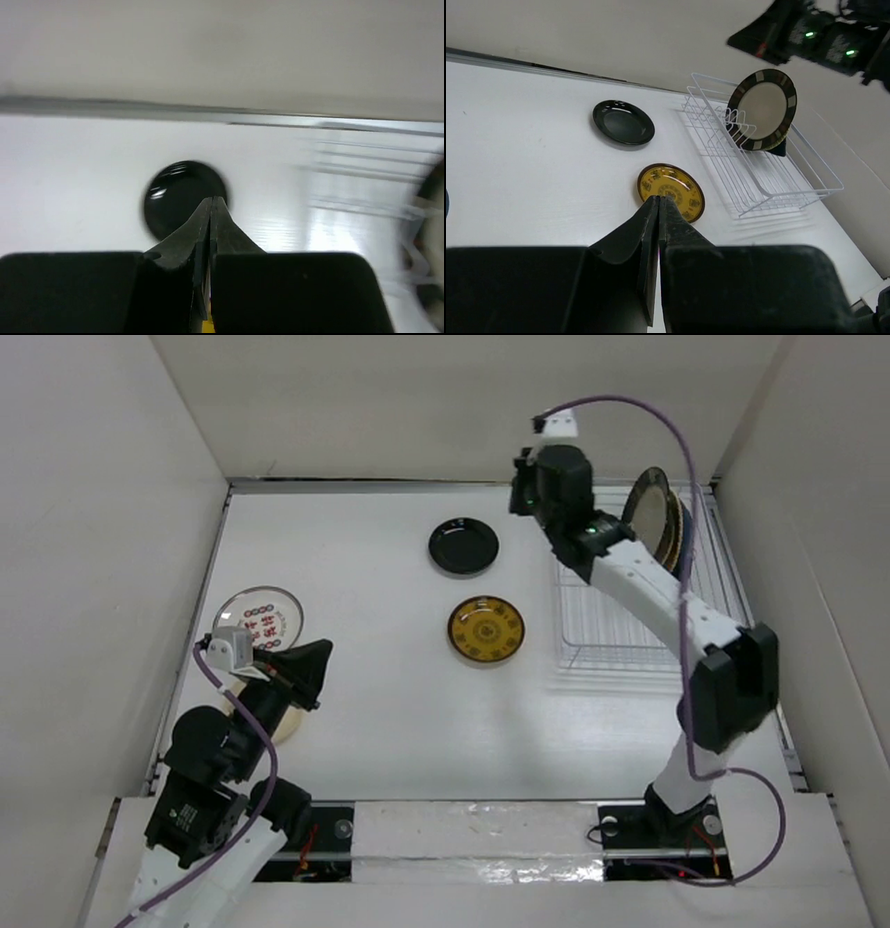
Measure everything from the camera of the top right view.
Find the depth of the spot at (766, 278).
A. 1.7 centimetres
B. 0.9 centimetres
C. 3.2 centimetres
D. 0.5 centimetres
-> C. 3.2 centimetres
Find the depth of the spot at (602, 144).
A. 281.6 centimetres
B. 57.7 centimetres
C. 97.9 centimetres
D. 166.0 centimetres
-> B. 57.7 centimetres
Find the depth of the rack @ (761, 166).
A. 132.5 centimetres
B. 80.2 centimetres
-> B. 80.2 centimetres
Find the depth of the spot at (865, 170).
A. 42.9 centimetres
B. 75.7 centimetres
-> B. 75.7 centimetres
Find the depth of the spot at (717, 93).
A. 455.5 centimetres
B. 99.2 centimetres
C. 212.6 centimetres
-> B. 99.2 centimetres
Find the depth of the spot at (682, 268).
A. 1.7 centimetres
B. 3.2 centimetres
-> B. 3.2 centimetres
